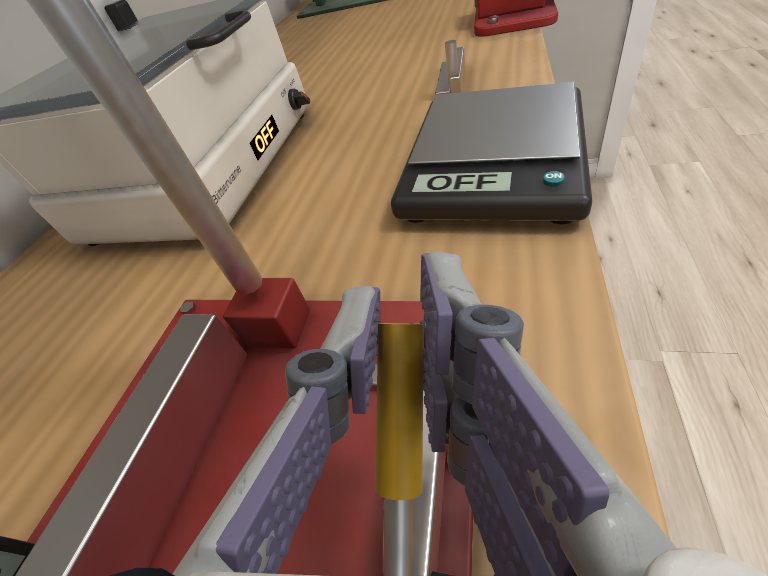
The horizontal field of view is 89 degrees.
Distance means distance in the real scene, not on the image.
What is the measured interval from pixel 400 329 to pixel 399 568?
0.249 ft

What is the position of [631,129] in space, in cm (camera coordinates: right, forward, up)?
(123.0, 194.0, 78.8)

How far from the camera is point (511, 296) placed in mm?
277

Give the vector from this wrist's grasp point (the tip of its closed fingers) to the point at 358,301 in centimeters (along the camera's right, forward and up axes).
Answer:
(-1.4, -0.1, 1.0)

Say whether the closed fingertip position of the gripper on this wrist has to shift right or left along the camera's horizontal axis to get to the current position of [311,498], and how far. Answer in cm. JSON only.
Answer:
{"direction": "left", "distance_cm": 4.2}

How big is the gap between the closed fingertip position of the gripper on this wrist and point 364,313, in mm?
16

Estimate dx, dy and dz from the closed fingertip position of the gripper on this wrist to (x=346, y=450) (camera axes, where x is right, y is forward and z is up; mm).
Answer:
(-26, 83, -74)

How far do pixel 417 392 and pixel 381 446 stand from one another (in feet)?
0.07

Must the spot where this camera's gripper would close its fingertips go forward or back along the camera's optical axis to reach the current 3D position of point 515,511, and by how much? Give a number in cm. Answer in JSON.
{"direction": "back", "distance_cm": 5.6}

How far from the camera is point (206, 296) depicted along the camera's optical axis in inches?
13.59

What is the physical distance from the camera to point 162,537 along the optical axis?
20.2 cm

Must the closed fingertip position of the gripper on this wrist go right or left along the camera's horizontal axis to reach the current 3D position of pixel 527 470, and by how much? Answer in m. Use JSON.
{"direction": "right", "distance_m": 0.017}

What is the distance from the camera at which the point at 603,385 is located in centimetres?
22.2

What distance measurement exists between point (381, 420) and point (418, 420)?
0.039 feet

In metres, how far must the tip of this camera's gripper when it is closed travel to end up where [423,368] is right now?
0.01

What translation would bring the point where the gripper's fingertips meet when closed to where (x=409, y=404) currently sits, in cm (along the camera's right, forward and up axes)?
(0.3, -0.4, -2.3)

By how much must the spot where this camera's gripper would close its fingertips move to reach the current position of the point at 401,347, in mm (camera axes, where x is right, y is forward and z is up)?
(0, -4, -5)

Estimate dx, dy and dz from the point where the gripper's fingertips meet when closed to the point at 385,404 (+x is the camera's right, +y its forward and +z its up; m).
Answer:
(-0.005, -0.003, -0.023)

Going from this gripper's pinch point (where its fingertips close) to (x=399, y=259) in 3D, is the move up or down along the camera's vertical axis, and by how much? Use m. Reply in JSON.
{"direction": "up", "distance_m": 0.038}

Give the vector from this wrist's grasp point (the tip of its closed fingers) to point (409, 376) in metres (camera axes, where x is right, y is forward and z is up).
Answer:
(0.003, -0.004, -0.014)
